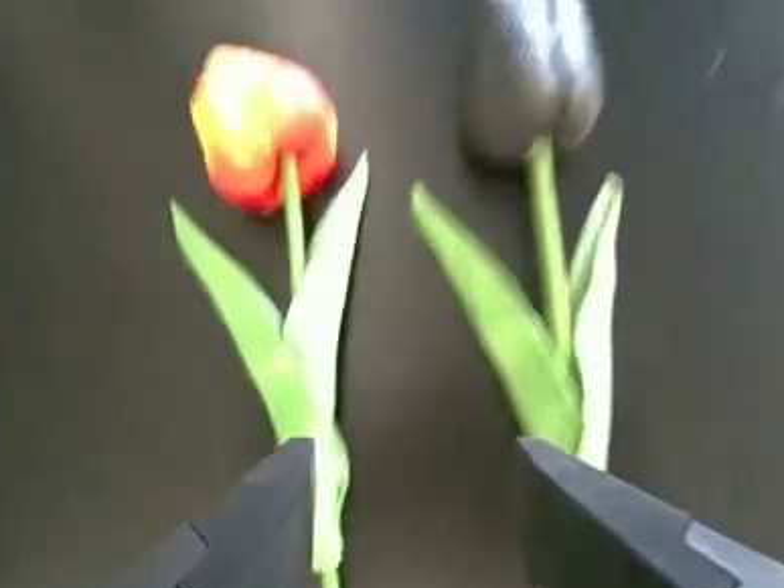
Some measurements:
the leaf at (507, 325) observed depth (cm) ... 16.8
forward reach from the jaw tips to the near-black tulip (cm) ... 7.1
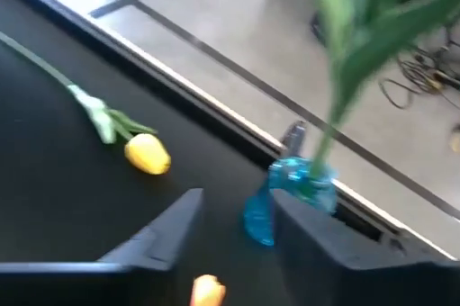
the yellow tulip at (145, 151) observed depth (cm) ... 30.9
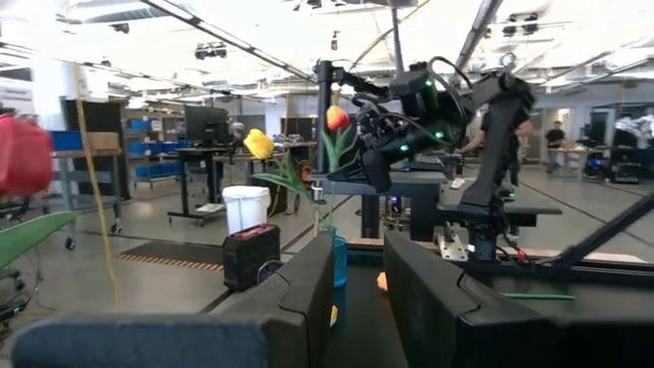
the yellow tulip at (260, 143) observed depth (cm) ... 50.1
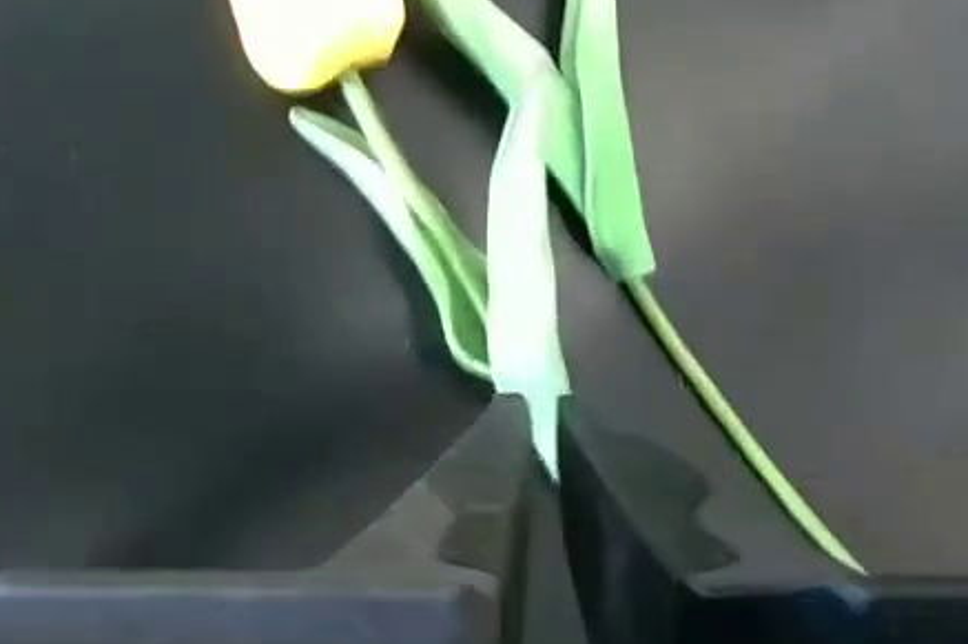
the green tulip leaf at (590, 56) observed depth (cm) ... 18.4
